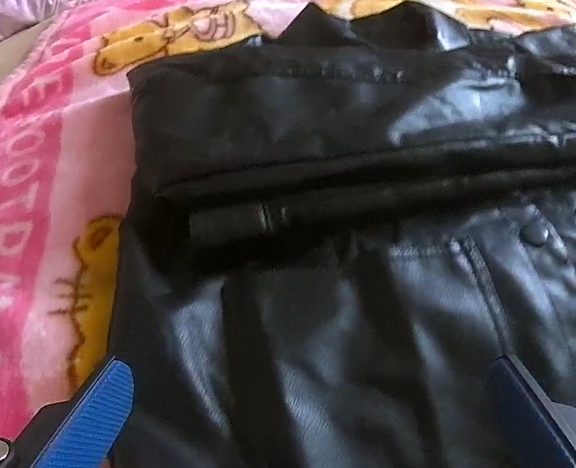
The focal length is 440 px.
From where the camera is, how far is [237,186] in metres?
0.23

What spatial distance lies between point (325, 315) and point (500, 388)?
107 mm

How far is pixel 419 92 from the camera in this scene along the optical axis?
11.07 inches

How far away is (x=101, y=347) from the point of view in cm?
20.4

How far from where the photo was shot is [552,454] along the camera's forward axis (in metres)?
0.07

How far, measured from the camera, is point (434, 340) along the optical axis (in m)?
0.19

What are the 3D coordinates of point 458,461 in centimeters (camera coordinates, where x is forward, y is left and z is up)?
(15.8, -7.2, -9.7)

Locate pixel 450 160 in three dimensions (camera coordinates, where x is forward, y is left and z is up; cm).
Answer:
(24.2, -9.5, 4.3)

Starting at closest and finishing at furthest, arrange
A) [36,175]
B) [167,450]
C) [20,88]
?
[167,450], [36,175], [20,88]

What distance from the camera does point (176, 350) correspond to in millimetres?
189

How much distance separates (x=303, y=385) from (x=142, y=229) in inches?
5.02

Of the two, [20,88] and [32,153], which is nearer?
[32,153]

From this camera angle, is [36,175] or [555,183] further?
[36,175]

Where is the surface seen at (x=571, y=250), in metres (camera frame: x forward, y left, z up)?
(0.213, -0.162, -0.009)

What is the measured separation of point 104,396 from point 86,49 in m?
0.49

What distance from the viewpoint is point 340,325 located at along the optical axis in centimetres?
19.5

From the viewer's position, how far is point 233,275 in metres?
0.23

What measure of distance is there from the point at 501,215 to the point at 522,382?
0.17 metres

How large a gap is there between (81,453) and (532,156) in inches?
11.03

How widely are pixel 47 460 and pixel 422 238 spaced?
20.2cm

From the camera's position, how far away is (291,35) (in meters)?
0.38

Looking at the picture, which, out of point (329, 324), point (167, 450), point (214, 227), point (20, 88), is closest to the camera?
point (167, 450)
